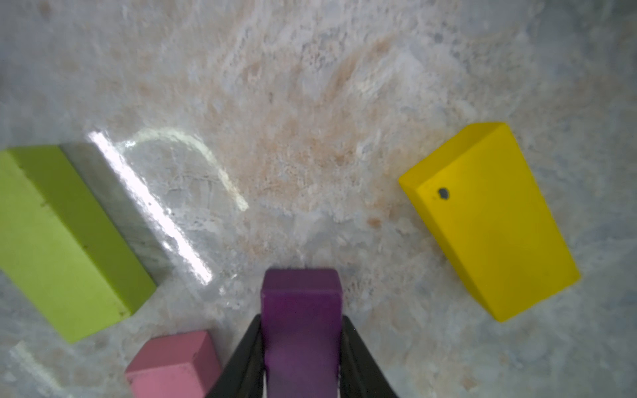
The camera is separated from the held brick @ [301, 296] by 0.078 metres.
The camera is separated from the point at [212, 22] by 0.070 metres.
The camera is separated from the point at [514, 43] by 0.072 metres.
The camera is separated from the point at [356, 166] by 0.082 metres.
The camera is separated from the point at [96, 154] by 0.080 metres.
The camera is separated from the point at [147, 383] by 0.087 metres.
